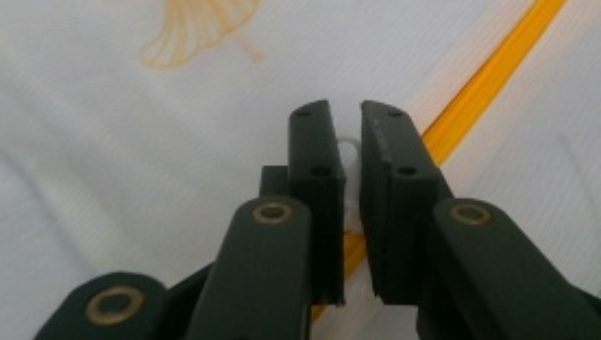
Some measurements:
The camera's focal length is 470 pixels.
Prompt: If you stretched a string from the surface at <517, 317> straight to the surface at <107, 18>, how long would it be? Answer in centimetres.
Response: 12.5 centimetres

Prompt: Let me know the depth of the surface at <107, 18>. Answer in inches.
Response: 5.2 inches

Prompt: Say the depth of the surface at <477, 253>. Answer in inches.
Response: 2.5 inches

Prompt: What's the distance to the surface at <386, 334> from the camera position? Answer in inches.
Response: 4.0 inches

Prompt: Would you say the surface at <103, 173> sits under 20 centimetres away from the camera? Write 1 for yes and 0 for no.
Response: 1

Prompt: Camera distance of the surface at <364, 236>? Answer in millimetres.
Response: 98 millimetres

